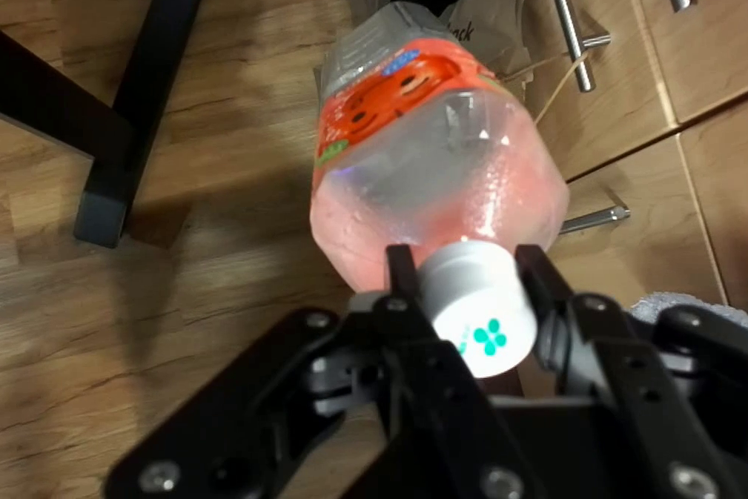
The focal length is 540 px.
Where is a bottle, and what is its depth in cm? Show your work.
Position in the image: (437, 177)
Edges: (348, 282), (522, 108)
Size in the image = sqrt((522 - 348)^2 + (282 - 108)^2) = 246 px
Real size: about 8.8 cm
Depth = focal length * real size / size in the image = 540 * 8.8 / 246 = 19.3 cm
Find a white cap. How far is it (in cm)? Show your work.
Position in the image: (476, 305)
Edges: (453, 243), (500, 372)
Size in the image = sqrt((500 - 453)^2 + (372 - 243)^2) = 137 px
Real size: about 3.8 cm
Depth = focal length * real size / size in the image = 540 * 3.8 / 137 = 15.0 cm
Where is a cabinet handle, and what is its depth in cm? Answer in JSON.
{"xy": [578, 44], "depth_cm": 41.5}
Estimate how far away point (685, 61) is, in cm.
34.7
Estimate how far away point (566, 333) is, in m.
0.135
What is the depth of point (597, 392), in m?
0.105
